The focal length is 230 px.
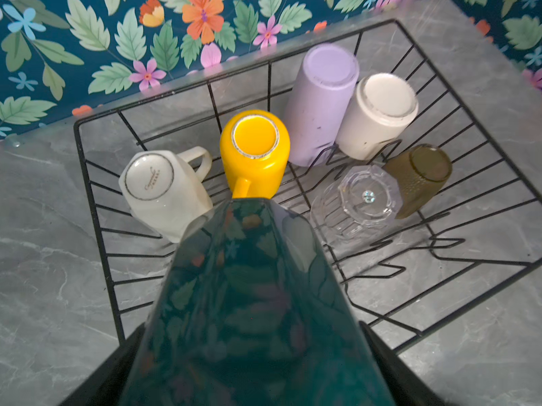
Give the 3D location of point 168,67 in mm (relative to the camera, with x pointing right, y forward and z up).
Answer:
(-192, 412, 235)

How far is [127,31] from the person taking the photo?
0.336m

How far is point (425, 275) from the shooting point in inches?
13.64

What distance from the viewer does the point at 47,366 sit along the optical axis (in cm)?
26.2

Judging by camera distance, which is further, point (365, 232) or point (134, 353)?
point (365, 232)

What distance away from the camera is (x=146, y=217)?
0.210m

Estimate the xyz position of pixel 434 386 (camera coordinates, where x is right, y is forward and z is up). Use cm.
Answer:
(21.0, 30.4, -22.1)

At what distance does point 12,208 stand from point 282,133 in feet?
1.360

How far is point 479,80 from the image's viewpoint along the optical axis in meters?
0.479

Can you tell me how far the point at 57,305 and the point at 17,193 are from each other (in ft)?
0.595

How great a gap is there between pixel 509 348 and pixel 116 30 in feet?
2.297

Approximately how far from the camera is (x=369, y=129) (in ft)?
1.004

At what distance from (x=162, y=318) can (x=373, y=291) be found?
0.334m

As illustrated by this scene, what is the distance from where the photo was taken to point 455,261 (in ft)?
1.174

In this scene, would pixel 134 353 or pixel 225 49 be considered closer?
pixel 134 353

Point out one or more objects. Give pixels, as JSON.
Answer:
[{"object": "dark green mug", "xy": [253, 298]}]

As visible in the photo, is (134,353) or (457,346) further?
(457,346)

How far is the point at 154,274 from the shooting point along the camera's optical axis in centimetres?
30.9
